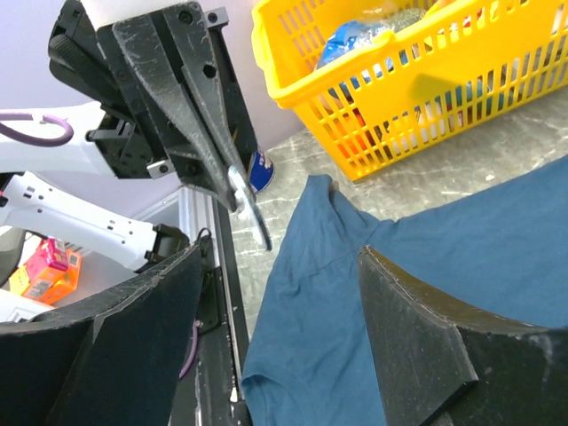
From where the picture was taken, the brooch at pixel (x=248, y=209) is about 17.0 cm away.
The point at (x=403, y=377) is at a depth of 8.6 cm.
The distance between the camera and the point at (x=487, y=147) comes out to 53.5 cm.
